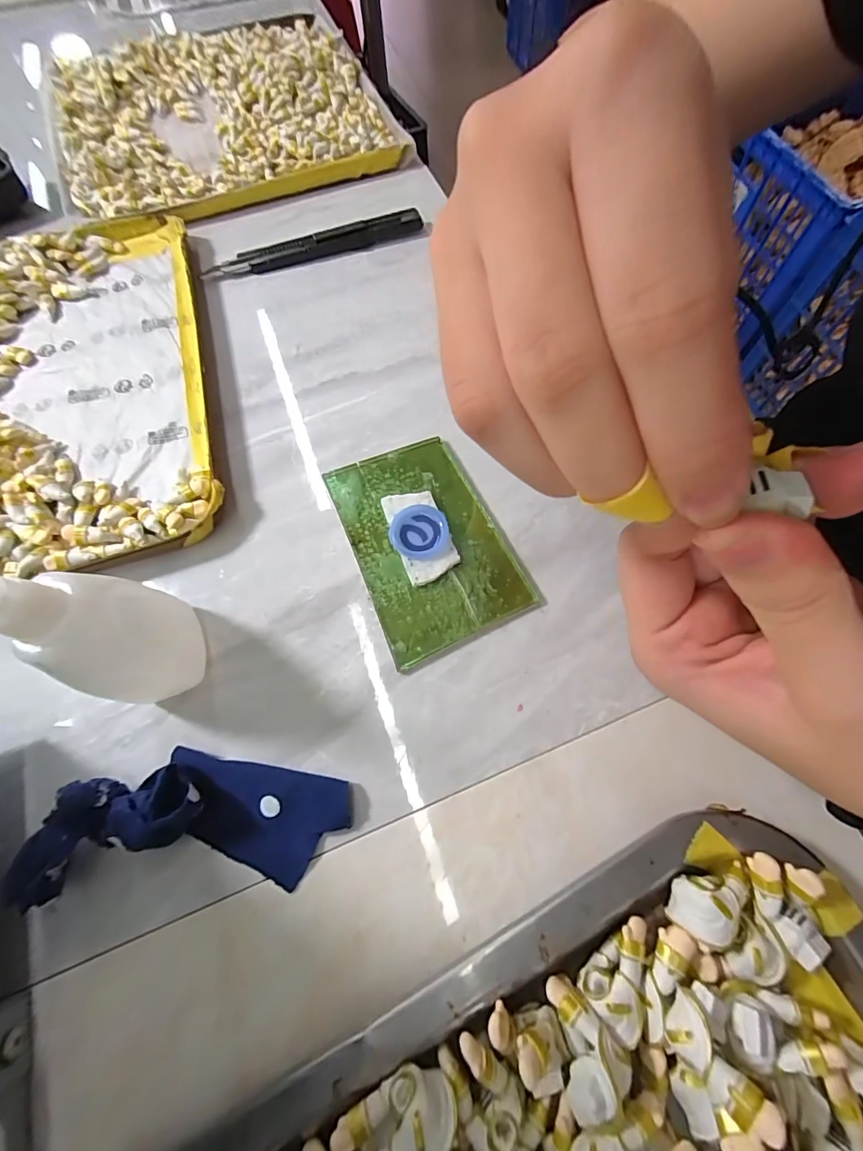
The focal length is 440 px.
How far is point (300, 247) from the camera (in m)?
0.279
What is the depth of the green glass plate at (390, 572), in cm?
20.9
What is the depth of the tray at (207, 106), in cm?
33.5
